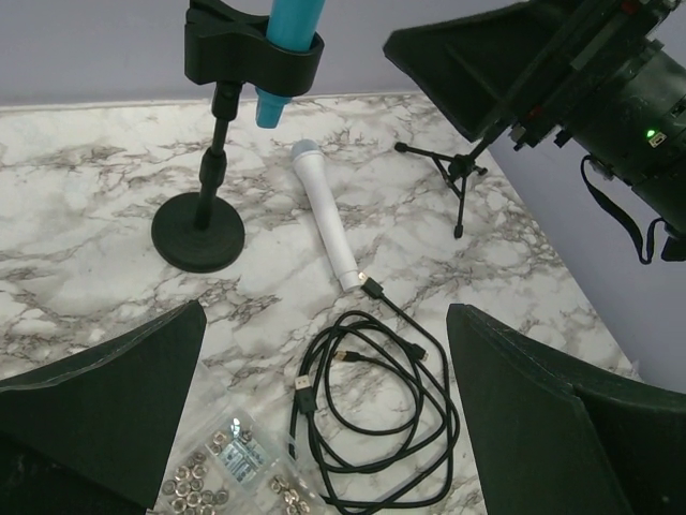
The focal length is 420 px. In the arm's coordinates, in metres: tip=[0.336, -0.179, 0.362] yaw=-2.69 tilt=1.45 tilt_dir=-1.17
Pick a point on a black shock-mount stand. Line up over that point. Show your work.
Black shock-mount stand: at (198, 231)
Going straight down, the gripper lands at: (205, 452)
Error right in the picture ≈ -0.052 m
Error up in the picture ≈ 0.239 m
Picture right, in the arm's axes = (cos(yaw), sin(yaw)) = (cos(-2.69), sin(-2.69)) = (-0.900, -0.436)
Picture up, in the arm's axes = (-sin(yaw), cos(yaw)) = (0.436, -0.900)
Move = error right × picture right + error up × picture up = -0.052 × (-0.900, -0.436) + 0.239 × (0.436, -0.900) = (0.151, -0.192) m
New position = tip + move = (0.336, -0.179) + (0.151, -0.192) = (0.487, -0.371) m
Length of the move = √(0.151² + (-0.192)²) = 0.244 m
Lined up already (within 0.02 m)? 0.244 ≥ 0.02, so no
